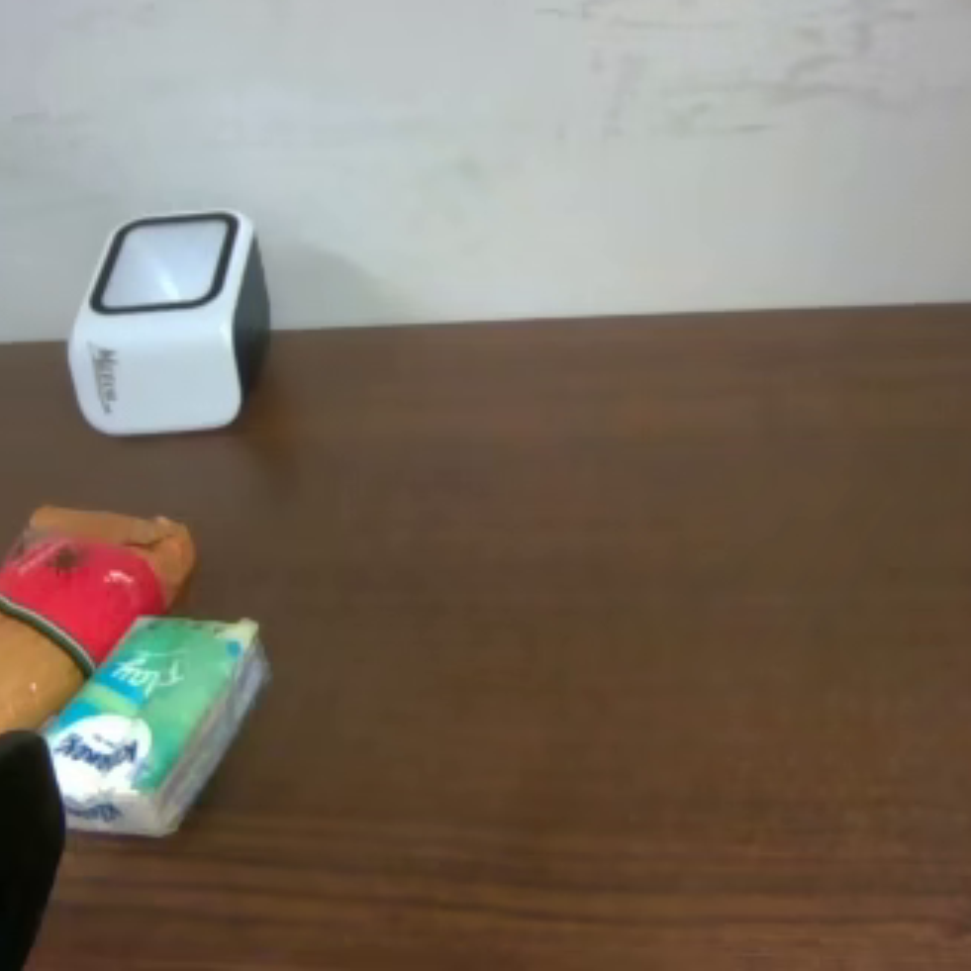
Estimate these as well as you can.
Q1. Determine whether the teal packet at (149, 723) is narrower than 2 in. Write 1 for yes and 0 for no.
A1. 0

